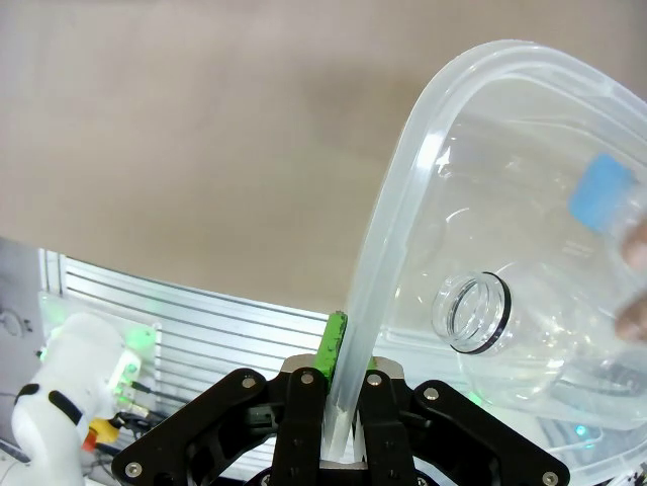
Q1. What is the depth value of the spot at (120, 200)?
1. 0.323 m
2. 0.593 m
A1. 1

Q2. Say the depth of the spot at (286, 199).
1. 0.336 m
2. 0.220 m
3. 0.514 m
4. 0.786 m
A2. 1

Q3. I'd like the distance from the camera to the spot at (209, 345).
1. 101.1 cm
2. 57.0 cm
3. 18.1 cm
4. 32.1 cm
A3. 2

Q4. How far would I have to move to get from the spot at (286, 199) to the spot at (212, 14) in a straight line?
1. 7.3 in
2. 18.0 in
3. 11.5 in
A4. 1

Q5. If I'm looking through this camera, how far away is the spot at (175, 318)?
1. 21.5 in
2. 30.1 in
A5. 1

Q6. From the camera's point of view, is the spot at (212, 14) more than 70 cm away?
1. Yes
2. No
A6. 2

